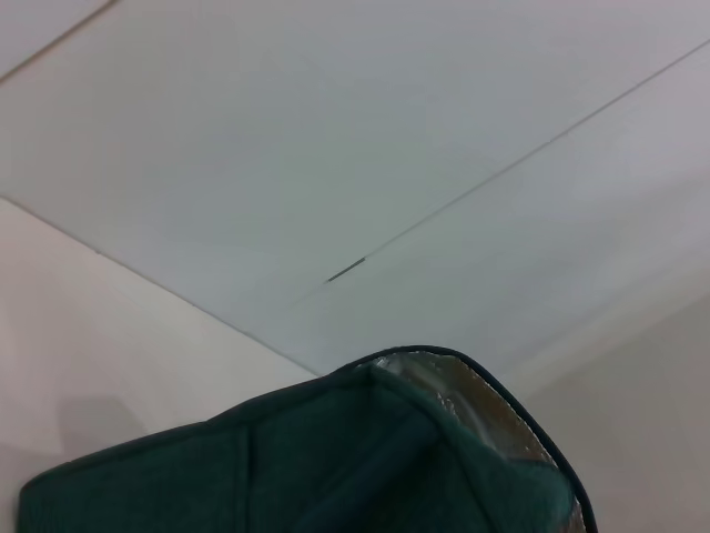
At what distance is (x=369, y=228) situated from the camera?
0.625 meters

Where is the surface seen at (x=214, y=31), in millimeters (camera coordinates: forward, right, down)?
(377, -73, -132)

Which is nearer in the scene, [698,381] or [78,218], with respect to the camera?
[78,218]

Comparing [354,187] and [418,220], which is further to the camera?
[418,220]

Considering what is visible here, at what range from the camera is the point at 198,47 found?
0.380 metres

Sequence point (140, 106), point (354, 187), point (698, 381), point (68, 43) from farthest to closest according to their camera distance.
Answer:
1. point (698, 381)
2. point (354, 187)
3. point (140, 106)
4. point (68, 43)

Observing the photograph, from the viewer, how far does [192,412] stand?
0.490 m

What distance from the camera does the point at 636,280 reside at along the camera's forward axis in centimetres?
118.8

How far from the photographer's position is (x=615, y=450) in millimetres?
1562

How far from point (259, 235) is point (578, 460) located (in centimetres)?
127.9

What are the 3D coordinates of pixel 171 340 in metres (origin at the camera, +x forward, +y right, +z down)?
(0.519, -0.135, 0.054)

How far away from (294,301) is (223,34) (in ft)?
1.107

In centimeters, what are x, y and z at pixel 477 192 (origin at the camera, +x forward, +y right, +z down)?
(66.6, 12.8, -7.7)

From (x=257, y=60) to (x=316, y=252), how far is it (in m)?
0.239

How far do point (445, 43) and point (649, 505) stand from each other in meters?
1.384

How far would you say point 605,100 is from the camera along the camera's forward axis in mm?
634

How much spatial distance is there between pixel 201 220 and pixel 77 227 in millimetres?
88

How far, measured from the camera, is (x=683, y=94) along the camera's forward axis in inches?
27.37

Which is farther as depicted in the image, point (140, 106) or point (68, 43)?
point (140, 106)

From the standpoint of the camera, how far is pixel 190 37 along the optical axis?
0.372m

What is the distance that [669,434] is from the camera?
5.053 feet

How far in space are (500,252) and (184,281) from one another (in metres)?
0.410

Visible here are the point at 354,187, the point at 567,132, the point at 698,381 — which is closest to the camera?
the point at 354,187
